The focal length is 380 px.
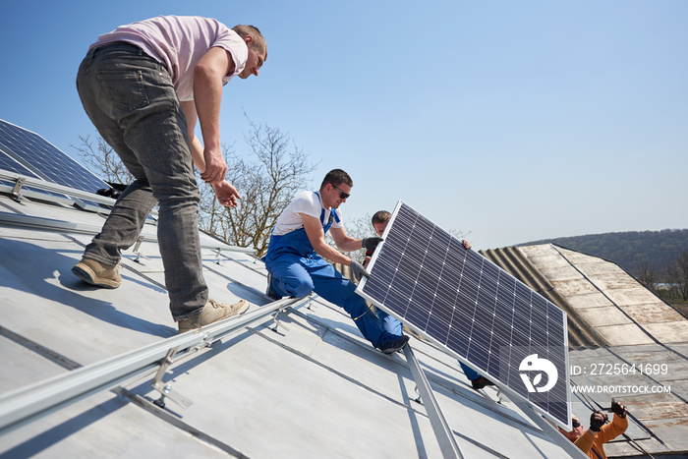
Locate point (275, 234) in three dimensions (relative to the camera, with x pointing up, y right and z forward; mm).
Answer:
(-56, -774, 4250)

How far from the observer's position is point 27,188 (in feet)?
12.6

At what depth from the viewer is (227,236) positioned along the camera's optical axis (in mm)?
20750

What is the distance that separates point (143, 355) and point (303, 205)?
2889 mm

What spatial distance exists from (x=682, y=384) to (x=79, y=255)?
379 inches

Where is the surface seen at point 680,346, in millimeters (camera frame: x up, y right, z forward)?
(-2538, 7305, 8141)

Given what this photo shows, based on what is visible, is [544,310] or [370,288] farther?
[544,310]

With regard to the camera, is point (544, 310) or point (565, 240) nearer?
point (544, 310)

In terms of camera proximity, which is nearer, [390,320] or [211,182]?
[211,182]

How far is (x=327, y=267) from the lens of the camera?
402cm

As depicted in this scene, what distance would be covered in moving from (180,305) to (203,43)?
4.46 ft

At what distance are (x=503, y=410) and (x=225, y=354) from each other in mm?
2751

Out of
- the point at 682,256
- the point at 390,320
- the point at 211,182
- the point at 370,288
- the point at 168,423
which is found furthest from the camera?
the point at 682,256

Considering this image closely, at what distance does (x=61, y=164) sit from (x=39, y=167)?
1190 millimetres

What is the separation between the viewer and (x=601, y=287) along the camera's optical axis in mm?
10094

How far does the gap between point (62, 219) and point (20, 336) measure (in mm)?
2659

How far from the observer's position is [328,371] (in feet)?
7.64

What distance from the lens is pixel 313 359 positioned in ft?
7.94

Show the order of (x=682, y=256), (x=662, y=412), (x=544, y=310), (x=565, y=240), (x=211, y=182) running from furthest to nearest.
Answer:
(x=565, y=240), (x=682, y=256), (x=662, y=412), (x=544, y=310), (x=211, y=182)

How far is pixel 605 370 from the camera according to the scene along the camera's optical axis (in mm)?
7586

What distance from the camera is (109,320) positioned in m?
1.69

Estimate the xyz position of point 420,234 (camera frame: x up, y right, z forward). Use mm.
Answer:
(-56, 874, 4305)

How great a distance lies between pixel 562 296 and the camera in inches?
387
